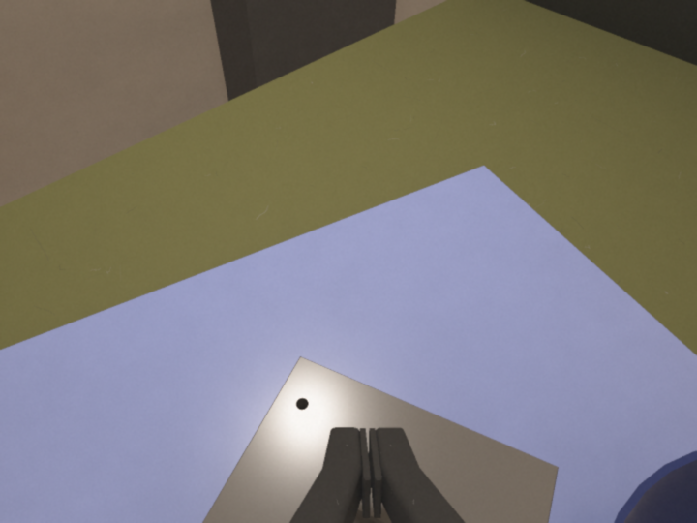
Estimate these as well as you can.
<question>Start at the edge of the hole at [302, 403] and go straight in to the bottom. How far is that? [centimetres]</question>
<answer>1 cm.</answer>
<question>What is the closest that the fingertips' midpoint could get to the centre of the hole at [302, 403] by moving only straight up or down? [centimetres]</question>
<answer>4 cm.</answer>
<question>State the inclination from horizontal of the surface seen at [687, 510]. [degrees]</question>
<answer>55 deg.</answer>
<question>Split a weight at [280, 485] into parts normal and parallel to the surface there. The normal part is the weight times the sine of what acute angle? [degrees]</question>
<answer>90 deg.</answer>
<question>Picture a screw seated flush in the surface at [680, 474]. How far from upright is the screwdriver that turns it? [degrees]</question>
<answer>74 deg.</answer>
